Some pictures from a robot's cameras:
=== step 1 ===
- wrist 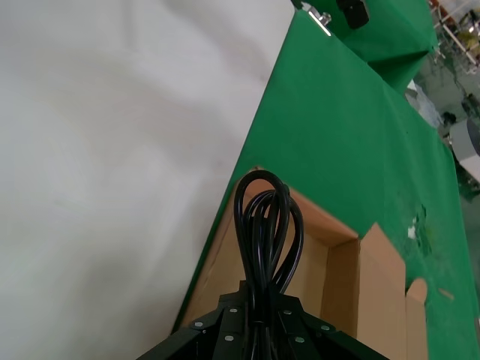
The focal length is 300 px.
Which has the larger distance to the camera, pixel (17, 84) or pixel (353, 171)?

pixel (353, 171)

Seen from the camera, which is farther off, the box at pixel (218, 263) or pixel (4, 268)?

the box at pixel (218, 263)

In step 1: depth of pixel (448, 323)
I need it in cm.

approx. 51.2 centimeters

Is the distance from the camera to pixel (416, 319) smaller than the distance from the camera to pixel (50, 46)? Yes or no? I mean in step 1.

no

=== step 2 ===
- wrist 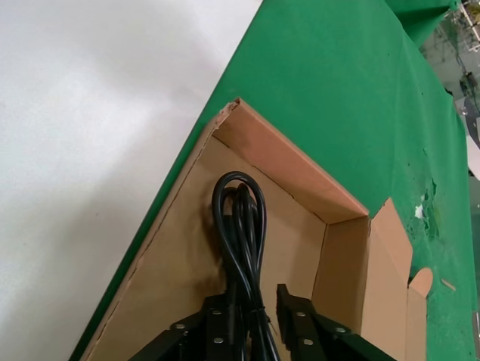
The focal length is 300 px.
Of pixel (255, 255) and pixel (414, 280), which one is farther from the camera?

pixel (414, 280)

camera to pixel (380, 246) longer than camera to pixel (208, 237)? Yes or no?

yes

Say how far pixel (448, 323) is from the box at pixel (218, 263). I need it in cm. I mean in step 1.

approx. 47.7 centimeters

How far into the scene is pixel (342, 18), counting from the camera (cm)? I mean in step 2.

approx. 48.1 centimeters

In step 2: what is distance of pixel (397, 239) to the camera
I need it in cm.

approx. 34.6 centimeters

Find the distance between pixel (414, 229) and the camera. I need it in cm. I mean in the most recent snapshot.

approx. 44.6 centimeters

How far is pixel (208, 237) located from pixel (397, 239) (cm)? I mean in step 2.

approx. 24.0 centimeters

